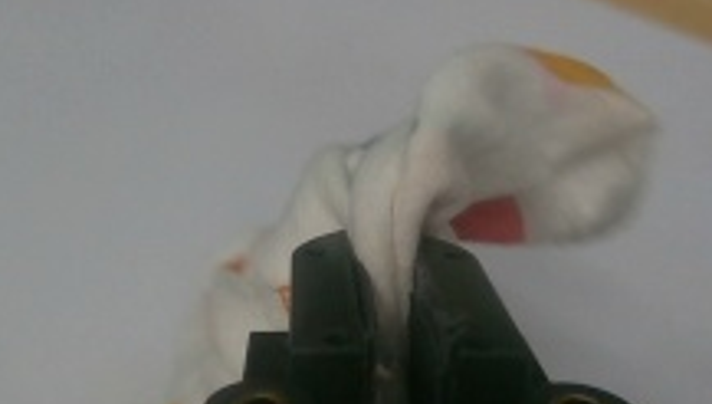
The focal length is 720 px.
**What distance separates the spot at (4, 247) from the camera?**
0.28 m

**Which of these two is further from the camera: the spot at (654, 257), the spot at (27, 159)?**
The spot at (27, 159)

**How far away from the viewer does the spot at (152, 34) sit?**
0.38 m

